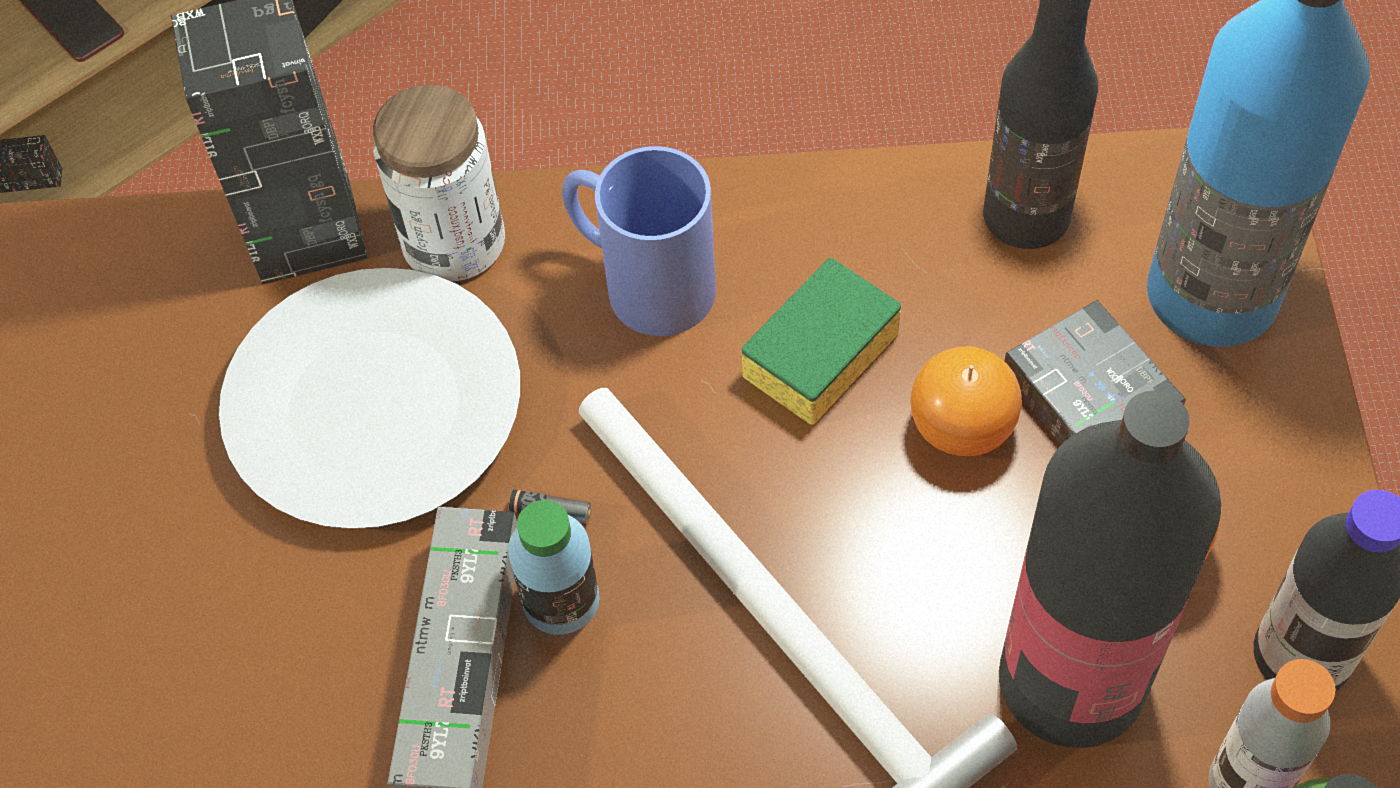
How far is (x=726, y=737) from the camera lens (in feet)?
3.82

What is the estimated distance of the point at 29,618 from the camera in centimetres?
122.1

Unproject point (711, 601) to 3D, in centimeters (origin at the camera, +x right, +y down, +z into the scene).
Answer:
(0.7, 12.8, 120.9)

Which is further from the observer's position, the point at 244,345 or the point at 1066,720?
the point at 244,345

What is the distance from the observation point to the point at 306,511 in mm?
1233

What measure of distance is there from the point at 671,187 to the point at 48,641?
48.3 centimetres

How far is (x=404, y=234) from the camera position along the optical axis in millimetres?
1300

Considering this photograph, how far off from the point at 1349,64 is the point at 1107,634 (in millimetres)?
345

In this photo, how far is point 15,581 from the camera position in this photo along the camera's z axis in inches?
48.59

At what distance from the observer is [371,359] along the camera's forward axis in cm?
130.3

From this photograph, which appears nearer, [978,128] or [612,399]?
[612,399]

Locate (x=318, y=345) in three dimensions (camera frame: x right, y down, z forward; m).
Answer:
(-0.254, -0.032, 1.308)

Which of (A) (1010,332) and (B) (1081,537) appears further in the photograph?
(A) (1010,332)

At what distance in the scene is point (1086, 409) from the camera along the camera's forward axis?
4.052ft

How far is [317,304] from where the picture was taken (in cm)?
131.5

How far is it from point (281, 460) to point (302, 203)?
0.552 feet

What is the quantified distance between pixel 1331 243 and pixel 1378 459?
307 millimetres
